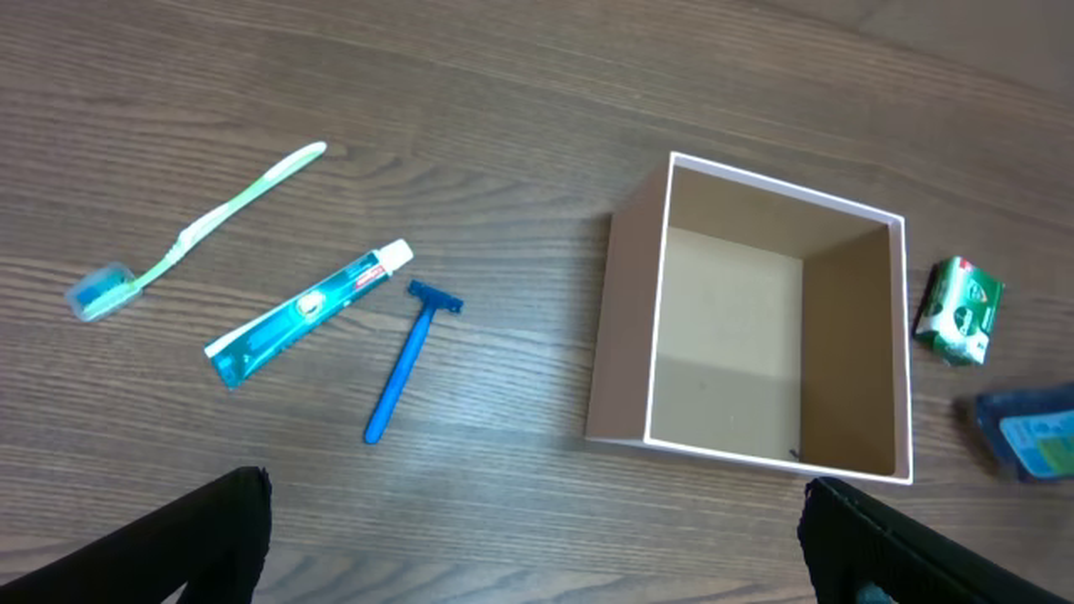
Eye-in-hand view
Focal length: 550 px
Can you tell how far the container at (750, 363) is from the camera? A rough figure will do. Approx. 0.45 meters.
Can you tell how far the blue razor at (438, 301) is from the camera? A rough figure will do. Approx. 0.39 meters.
Can you tell how far the white cap is from the camera? A rough figure will do. Approx. 0.38 meters.
Say how far the blue razor at (438, 301) is from the container at (750, 363). A rough figure will do. Approx. 0.26 meters.
